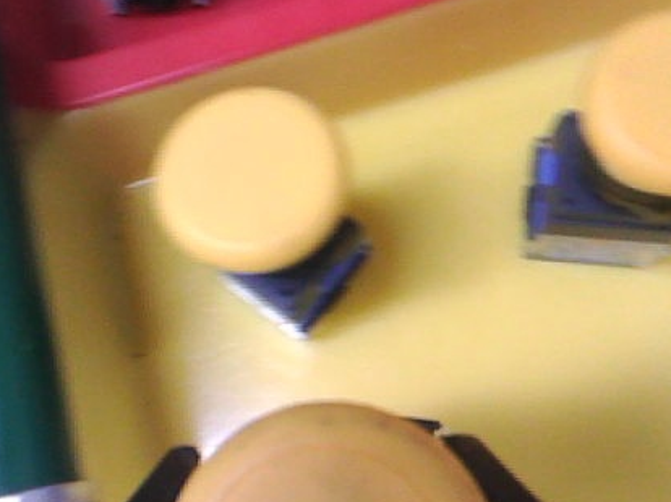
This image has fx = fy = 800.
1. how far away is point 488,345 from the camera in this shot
Approx. 8.7 inches
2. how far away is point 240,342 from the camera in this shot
Approx. 8.8 inches
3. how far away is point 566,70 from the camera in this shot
Approx. 9.5 inches
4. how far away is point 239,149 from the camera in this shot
Approx. 6.1 inches
